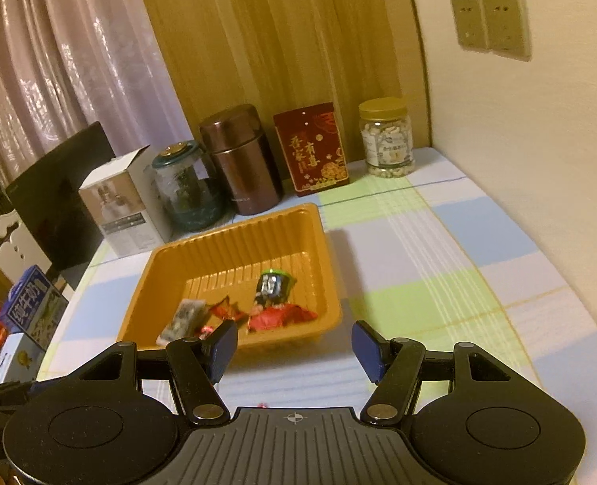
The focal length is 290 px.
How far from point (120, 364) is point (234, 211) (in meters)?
0.533

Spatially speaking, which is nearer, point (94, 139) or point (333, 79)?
point (333, 79)

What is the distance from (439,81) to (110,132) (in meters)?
1.524

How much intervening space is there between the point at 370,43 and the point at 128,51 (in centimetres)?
122.5

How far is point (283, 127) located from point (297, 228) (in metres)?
0.186

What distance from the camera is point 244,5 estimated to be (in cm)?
40.9

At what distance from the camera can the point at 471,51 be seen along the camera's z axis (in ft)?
1.107

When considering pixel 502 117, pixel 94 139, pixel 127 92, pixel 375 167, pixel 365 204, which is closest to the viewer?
pixel 502 117

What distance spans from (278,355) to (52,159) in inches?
31.12

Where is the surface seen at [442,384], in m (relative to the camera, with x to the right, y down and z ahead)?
(0.132, 0.128, 0.225)

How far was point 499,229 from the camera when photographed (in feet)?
1.213

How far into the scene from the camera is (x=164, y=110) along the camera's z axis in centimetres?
126.9

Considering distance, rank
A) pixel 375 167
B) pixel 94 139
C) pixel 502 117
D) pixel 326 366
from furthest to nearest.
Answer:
pixel 94 139 → pixel 375 167 → pixel 502 117 → pixel 326 366

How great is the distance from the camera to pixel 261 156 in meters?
0.513

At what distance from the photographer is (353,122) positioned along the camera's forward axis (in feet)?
1.886

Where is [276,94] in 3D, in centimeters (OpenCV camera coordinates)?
(-4.2, -28.9, 52.9)

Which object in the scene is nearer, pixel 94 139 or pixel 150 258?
pixel 150 258

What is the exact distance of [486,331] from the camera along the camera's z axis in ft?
0.868

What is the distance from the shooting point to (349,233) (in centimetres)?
45.0

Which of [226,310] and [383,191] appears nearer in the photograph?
[226,310]

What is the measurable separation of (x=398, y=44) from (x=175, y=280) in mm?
609

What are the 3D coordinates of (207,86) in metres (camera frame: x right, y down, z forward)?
(-0.176, -0.306, 0.500)

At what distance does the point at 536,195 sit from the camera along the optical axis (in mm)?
311
